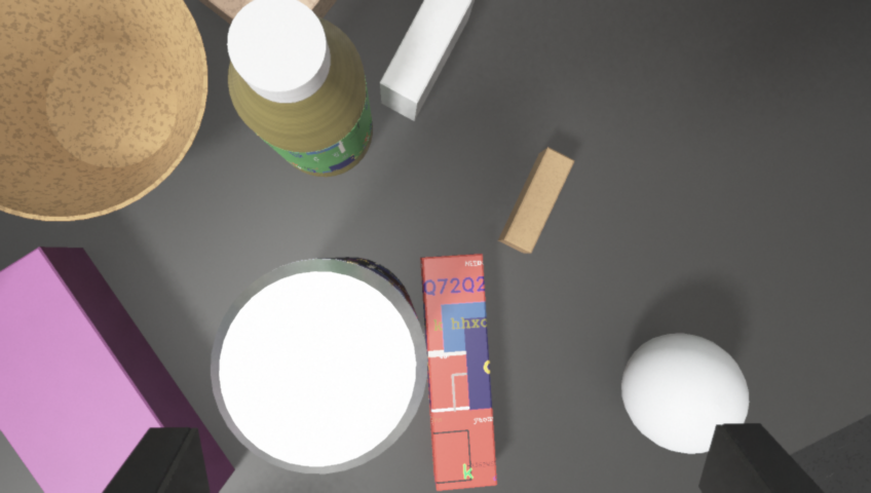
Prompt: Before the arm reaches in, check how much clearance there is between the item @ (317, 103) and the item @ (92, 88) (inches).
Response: approx. 0.7 in

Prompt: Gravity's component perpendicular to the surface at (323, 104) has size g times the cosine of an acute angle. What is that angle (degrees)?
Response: approx. 62°

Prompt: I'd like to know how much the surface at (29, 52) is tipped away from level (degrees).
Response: approx. 53°

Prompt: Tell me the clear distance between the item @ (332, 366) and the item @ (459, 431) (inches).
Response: approx. 0.2 in

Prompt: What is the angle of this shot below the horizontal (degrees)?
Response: approx. 86°

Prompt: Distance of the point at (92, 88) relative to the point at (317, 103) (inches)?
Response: approx. 6.1 in

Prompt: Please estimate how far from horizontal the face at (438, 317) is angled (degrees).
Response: approx. 0°

